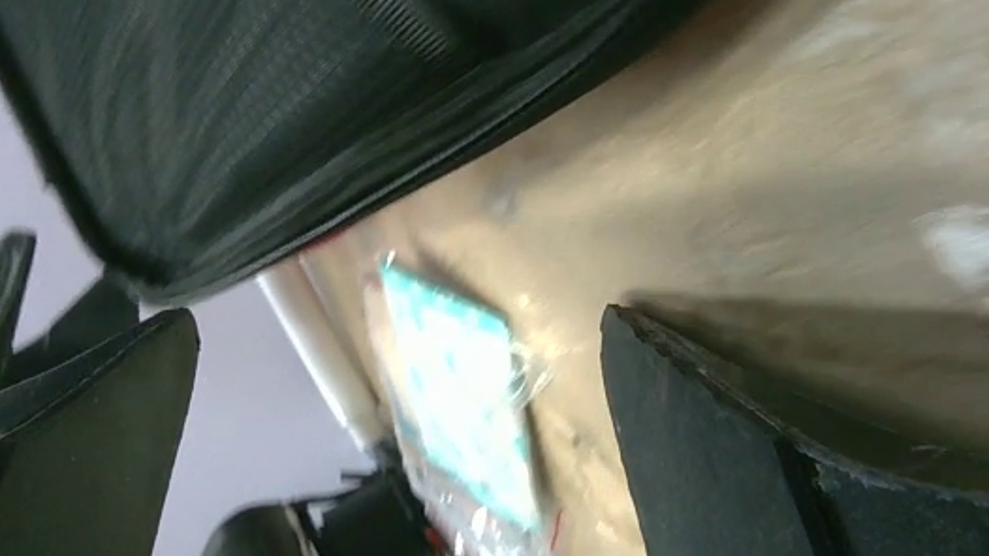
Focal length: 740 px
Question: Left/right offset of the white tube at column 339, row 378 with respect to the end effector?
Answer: left 4.4 cm

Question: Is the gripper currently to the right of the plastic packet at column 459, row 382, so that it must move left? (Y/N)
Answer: N

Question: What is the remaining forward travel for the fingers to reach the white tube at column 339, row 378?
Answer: 17.8 cm

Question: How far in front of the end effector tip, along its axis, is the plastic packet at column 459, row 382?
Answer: 3.9 cm

